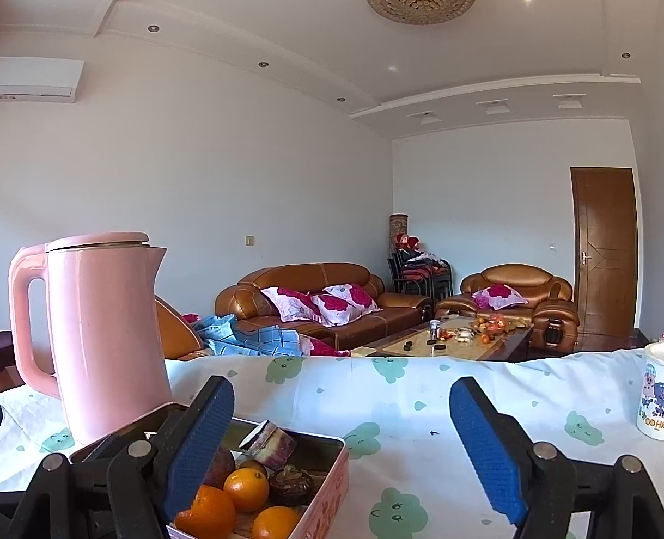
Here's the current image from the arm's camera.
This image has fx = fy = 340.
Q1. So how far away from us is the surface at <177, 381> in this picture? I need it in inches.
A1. about 15.9 inches

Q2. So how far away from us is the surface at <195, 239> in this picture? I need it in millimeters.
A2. about 2562 millimeters

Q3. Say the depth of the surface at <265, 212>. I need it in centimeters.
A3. about 312.6 centimeters

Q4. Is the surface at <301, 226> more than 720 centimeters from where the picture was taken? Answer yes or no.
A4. no

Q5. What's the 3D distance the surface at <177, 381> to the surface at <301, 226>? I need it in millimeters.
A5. about 3137 millimeters

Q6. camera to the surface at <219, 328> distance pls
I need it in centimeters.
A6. about 136.1 centimeters

